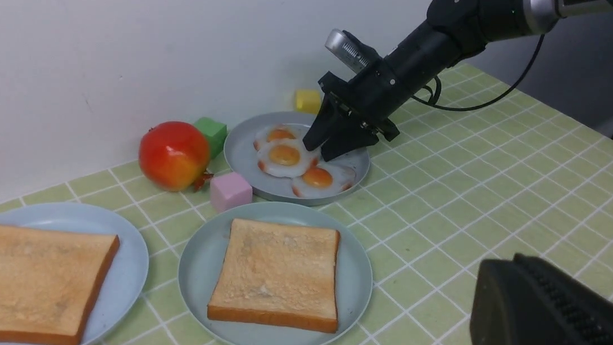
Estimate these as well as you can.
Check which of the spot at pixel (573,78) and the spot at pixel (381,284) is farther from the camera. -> spot at pixel (573,78)
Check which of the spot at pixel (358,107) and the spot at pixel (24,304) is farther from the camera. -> spot at pixel (358,107)
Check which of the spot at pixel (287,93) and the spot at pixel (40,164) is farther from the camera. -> spot at pixel (287,93)
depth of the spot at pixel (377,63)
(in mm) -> 582
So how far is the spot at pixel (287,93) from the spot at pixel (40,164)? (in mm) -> 333
